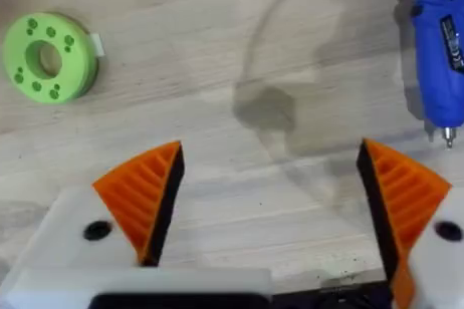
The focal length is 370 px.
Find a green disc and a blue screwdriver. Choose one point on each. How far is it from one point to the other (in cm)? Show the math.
Green disc: at (41, 29), depth ≈ 35.1 cm
Blue screwdriver: at (445, 12), depth ≈ 29.7 cm
Difference in the image plane ≈ 36.0 cm
Depth difference = 35.1 - 29.7 = 5.4 cm
Straight-line distance = sqrt(difference in the image plane^2 + depth difference^2) = sqrt(36.0^2 + 5.4^2) = 36.4 cm
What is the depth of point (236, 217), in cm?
40.4
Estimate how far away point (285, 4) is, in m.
0.346
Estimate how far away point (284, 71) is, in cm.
36.1
